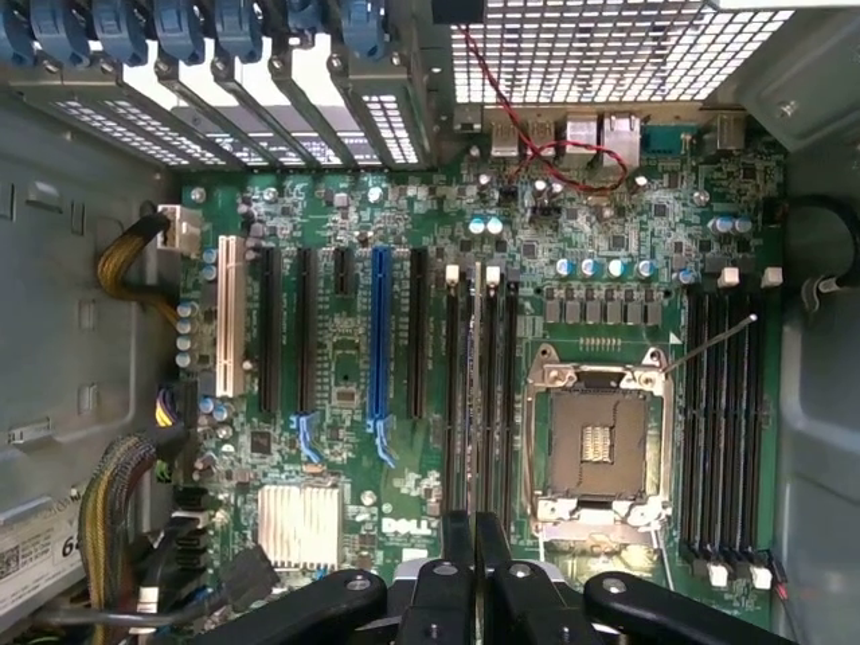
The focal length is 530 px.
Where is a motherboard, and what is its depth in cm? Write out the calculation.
Position in the image: (410, 348)
Opposite edges: (177, 364), (778, 376)
Apparent size = sqrt((778 - 177)^2 + (376 - 364)^2) = 601 px
Real size ≈ 31.8 cm
Distance = focal length * real size / apparent size = 530 * 31.8 / 601 = 28.0 cm
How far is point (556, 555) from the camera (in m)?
0.283
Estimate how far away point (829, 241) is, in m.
0.236
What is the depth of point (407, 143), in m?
0.243
